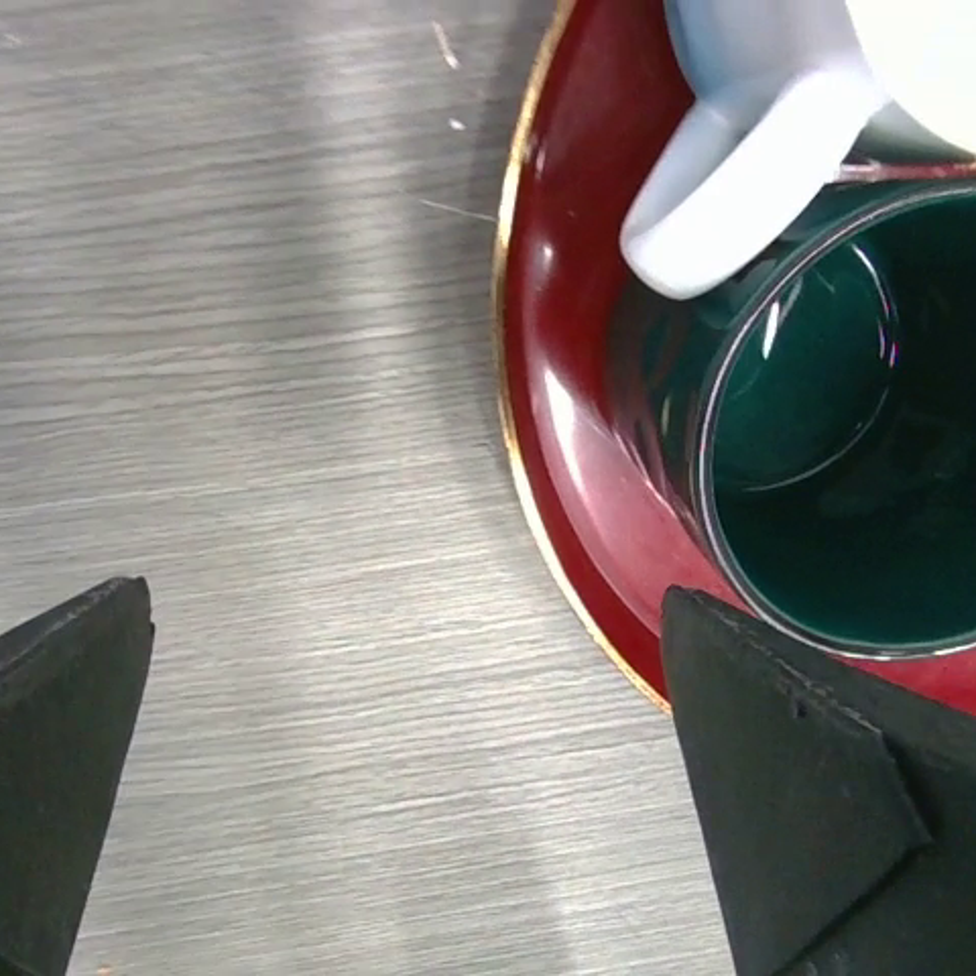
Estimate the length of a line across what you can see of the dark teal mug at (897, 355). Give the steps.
Real size ≈ 8.7 cm
Endpoints: (887, 183), (917, 656)
Size in the image = √((917 - 887)² + (656 - 183)²) = 474 px
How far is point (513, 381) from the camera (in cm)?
21.6
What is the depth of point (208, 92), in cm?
20.8
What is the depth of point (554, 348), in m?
0.231
